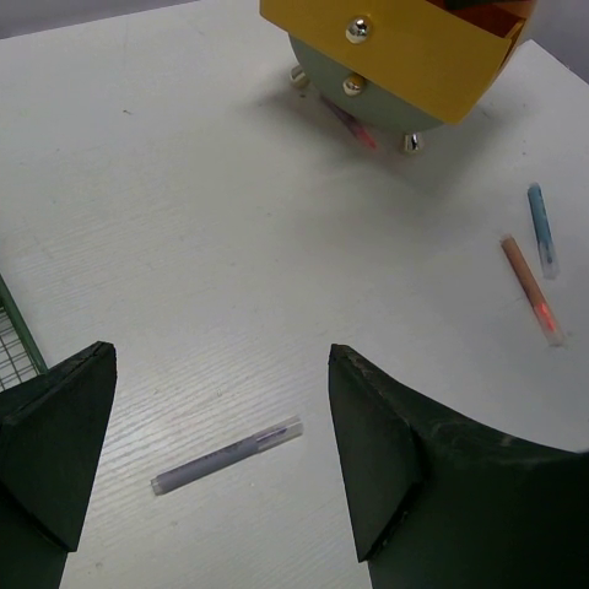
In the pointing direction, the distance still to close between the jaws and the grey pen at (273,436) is 3 inches.
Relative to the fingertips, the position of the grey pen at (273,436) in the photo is lower.
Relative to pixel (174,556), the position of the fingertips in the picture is higher.
